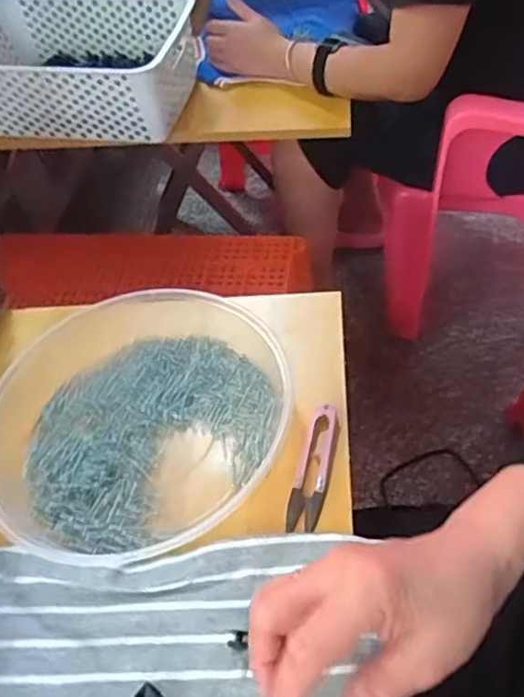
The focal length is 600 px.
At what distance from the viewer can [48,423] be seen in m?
0.493

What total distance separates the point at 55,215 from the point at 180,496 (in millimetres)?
1162

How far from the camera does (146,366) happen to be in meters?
0.509

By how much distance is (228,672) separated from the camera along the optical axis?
0.369 metres

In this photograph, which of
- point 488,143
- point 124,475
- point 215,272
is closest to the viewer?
point 124,475

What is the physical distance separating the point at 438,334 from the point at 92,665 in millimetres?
931

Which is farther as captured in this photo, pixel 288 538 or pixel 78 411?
pixel 78 411

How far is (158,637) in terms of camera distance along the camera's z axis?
1.274 feet

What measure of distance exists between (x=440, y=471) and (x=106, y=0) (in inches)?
34.38

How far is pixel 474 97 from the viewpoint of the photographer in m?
0.770

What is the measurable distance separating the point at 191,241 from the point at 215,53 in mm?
277

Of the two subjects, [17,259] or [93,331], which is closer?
[93,331]

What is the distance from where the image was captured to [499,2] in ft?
3.385

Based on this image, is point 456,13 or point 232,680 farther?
point 456,13

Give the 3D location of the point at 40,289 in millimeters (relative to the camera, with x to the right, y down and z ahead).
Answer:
(-339, -93, 960)

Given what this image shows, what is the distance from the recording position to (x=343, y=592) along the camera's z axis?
0.923 ft

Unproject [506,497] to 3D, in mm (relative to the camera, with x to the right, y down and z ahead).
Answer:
(141, 86, 336)

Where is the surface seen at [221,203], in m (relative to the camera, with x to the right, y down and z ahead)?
(-0.074, -0.275, 1.141)

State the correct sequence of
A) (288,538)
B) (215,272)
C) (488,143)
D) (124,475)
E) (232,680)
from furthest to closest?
(215,272), (488,143), (124,475), (288,538), (232,680)

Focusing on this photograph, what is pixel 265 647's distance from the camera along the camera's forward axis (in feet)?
1.004

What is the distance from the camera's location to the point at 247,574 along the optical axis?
0.399 m

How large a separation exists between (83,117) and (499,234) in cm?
90.1

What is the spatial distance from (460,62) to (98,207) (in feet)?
2.898
